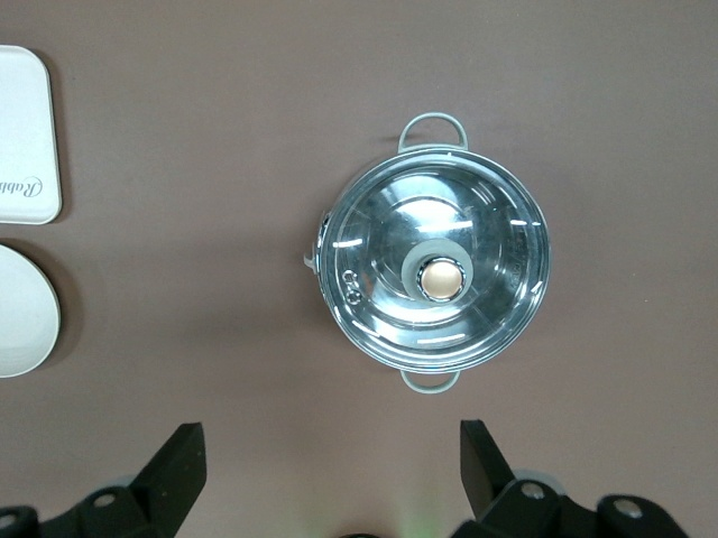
Before I pick it up, is the pot wider than 10 centimeters? (yes/no)
Answer: Yes
What is the distance between the camera and the pot?
Answer: ~41.2 centimeters
